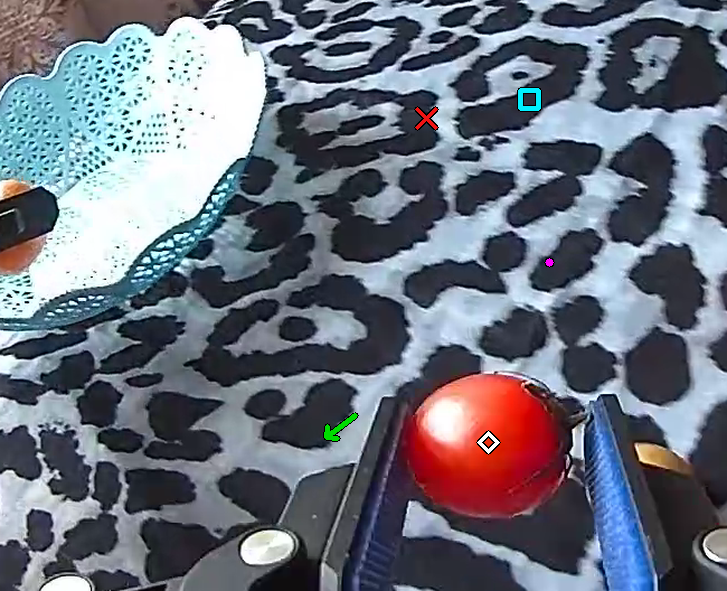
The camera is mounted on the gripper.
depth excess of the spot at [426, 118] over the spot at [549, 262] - 0.083 metres
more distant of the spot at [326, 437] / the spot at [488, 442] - The spot at [326, 437]
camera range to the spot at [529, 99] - 0.313 metres
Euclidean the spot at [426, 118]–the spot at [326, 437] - 0.174 metres
